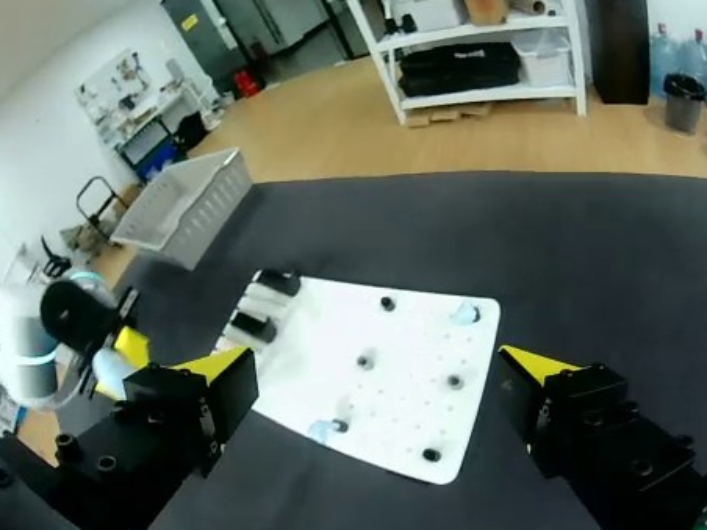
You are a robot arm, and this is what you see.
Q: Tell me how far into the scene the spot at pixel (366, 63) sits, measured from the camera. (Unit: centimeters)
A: About 312.6 centimeters.
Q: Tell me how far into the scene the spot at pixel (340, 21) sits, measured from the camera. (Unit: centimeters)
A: About 300.8 centimeters.
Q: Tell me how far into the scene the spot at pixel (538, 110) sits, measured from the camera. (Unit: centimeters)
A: About 154.0 centimeters.
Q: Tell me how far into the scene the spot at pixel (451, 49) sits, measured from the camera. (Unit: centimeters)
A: About 167.2 centimeters.
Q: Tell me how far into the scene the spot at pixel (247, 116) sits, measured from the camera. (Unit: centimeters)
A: About 361.1 centimeters.
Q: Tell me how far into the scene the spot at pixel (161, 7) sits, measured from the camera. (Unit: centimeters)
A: About 300.9 centimeters.
